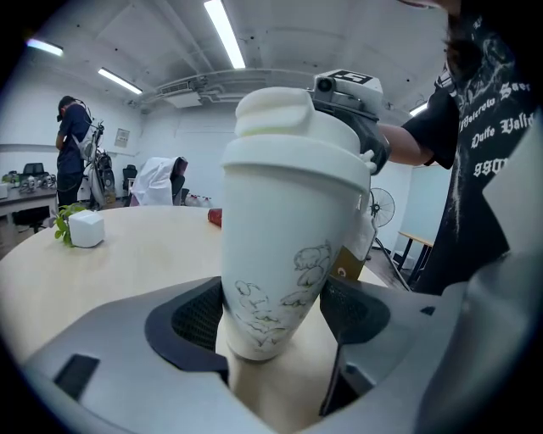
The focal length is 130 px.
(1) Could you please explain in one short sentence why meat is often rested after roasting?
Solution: Resting lets the juices settle back through the meat so it stays moist when sliced.
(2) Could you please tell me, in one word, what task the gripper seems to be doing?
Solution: Grasping
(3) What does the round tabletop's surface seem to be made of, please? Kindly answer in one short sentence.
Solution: It seems to be made of pale wood or a wood-look laminate.
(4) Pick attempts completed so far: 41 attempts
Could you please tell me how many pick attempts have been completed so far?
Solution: 41 attempts
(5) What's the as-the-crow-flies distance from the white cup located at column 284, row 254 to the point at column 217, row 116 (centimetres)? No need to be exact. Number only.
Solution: 394
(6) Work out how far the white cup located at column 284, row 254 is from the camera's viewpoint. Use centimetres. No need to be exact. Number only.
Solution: 5
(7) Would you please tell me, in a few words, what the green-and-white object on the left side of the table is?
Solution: A small plant in a white pot
